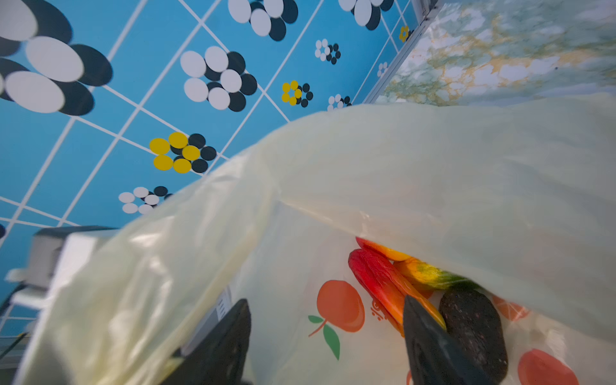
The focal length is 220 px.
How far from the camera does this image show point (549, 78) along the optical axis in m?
0.289

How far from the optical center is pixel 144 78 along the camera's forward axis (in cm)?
32.2

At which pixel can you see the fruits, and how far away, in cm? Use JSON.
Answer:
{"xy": [383, 280], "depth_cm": 24.5}

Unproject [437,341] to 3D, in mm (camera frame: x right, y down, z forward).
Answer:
(35, 45, 67)

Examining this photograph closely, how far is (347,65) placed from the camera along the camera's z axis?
19.34 inches

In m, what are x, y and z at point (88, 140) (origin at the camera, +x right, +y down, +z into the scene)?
(-0.354, -0.065, 0.320)

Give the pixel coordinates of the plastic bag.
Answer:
[433,173]

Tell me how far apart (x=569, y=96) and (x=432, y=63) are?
0.700ft

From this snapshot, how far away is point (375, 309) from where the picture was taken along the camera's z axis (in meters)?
0.279

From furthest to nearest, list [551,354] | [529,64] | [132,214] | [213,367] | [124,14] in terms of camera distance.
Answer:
[132,214] → [529,64] → [124,14] → [551,354] → [213,367]

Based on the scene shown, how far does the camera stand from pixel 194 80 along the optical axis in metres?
0.354

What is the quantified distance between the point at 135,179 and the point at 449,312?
0.502m

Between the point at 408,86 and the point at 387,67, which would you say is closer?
the point at 408,86

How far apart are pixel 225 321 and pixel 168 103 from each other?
39.1 centimetres

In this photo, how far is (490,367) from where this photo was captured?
195mm

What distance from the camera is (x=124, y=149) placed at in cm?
34.7

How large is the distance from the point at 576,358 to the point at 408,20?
0.620 metres

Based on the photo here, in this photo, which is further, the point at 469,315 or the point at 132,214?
the point at 132,214

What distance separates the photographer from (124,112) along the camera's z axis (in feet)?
1.071
